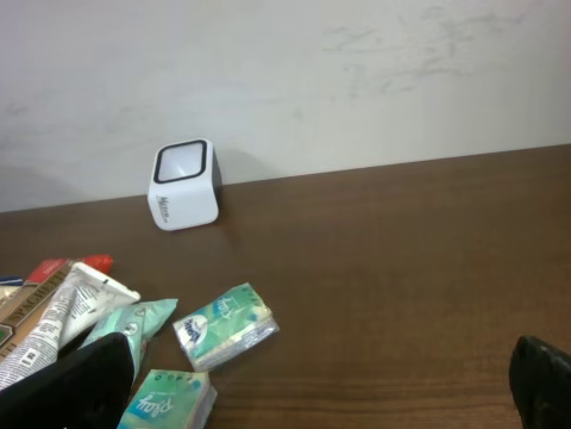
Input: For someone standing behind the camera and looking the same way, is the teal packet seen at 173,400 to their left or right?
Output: left
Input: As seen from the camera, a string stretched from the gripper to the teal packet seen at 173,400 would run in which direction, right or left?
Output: left
